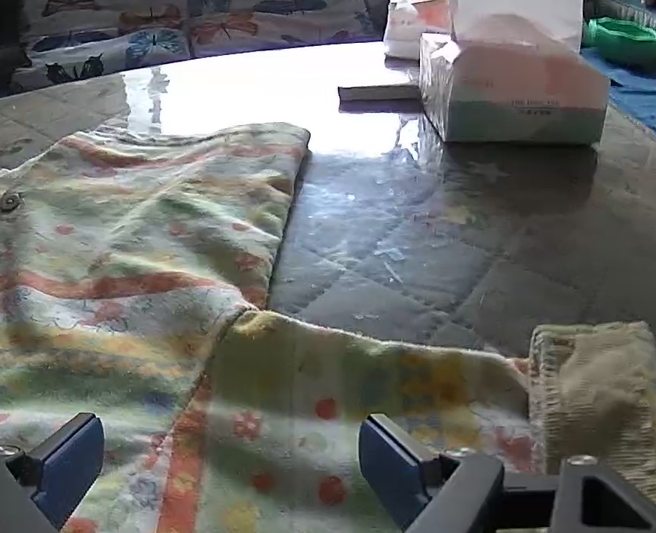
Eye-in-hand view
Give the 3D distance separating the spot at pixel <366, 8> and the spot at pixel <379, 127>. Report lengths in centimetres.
~162.9 cm
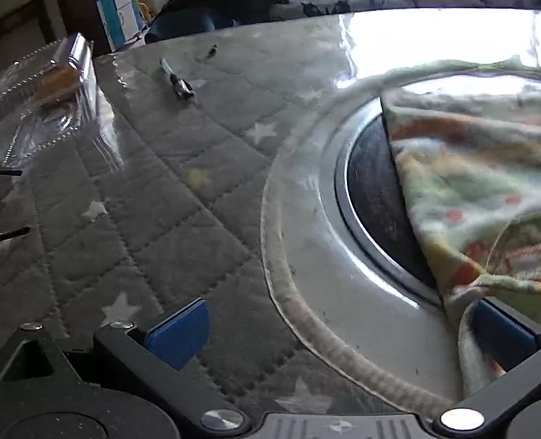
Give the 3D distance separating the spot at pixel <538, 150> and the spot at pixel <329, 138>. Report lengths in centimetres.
~13.8 cm
